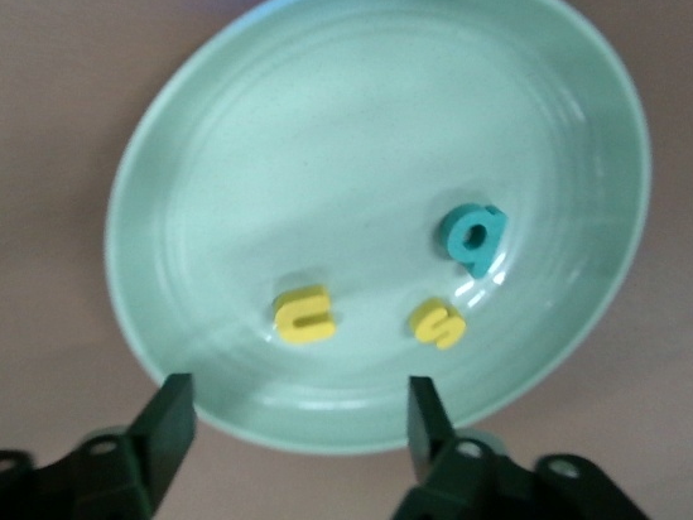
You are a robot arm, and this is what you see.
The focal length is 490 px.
To reach the green plate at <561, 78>, the hand has to go right.
In the pointing direction, the distance still to close between the jaws and the green plate is 0.7 inches.
For the arm to point straight at the green plate, its up/down shift in the gripper's own frame is 4.2 inches up.
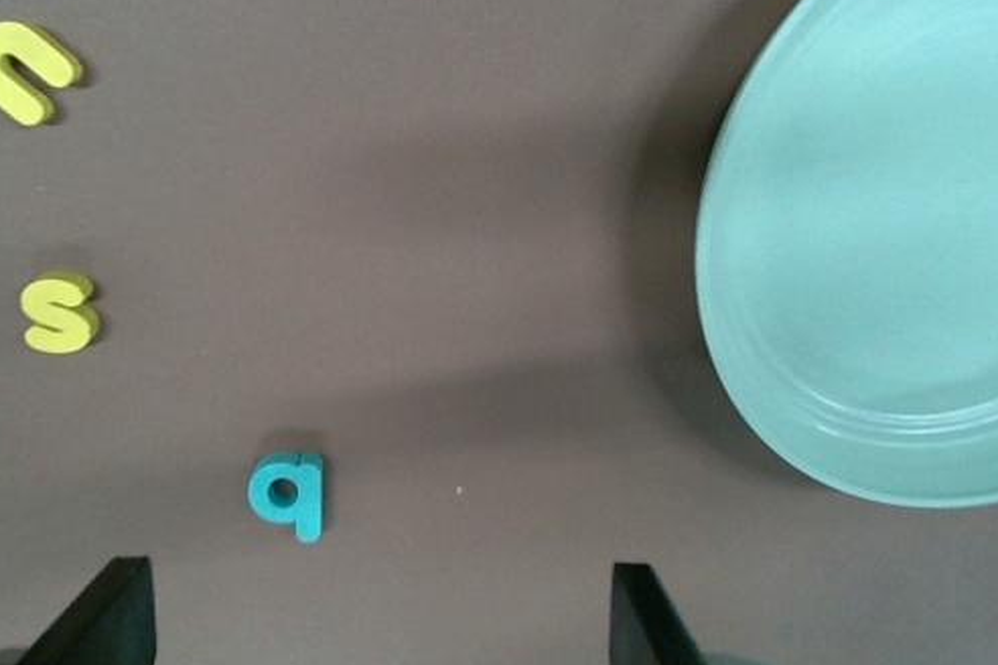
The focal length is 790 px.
To reach the green plate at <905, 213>, the hand has to go right.
In the pointing direction, the distance still to close between the jaws and the green plate is 3.6 inches.
For the arm to point straight at the green plate, its up/down shift in the gripper's own frame is 3.0 inches up.
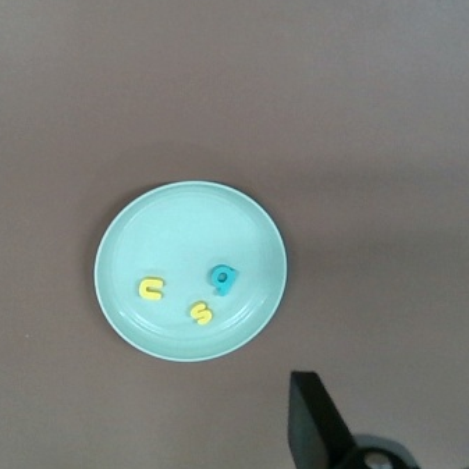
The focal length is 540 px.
To reach the green plate at <183, 234>, the hand has to go right.
In the pointing direction, the distance still to close between the jaws and the green plate at <183, 234> is 15.7 inches.
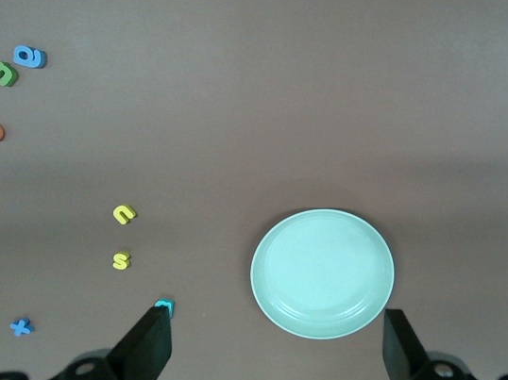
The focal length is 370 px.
To reach the green plate at <323, 273>, the hand has to go right.
In the pointing direction, the distance still to close between the jaws and the green plate at <323, 273> is 13.8 inches.
